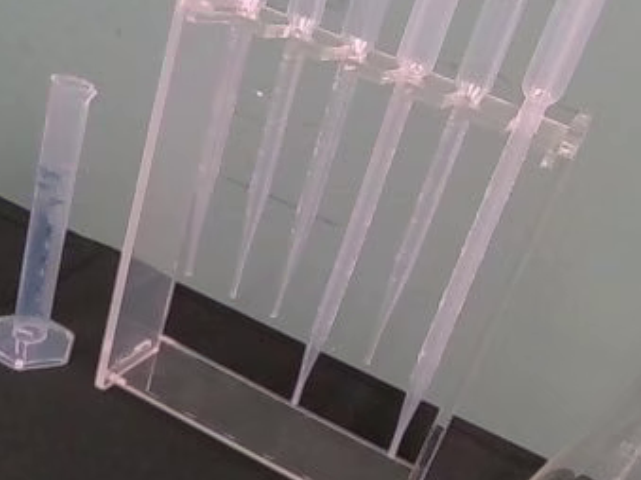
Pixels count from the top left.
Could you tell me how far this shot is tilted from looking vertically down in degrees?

66

